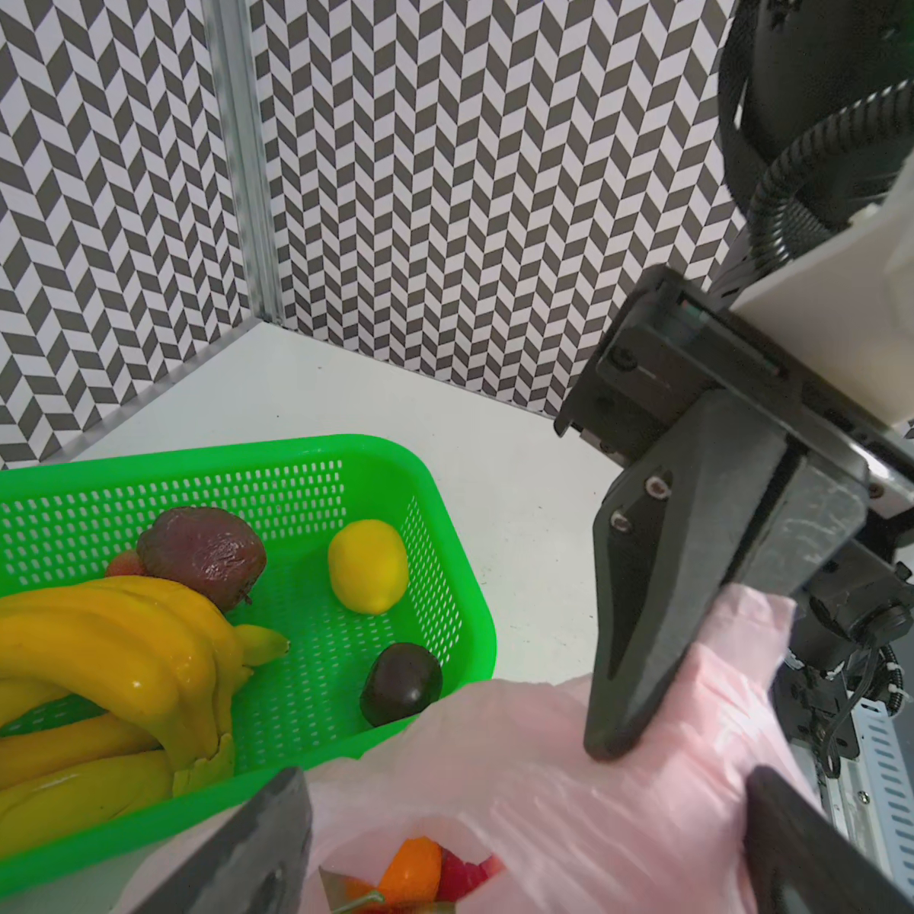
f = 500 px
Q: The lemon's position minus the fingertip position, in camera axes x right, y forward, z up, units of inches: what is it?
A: -4.7, 12.7, -0.1
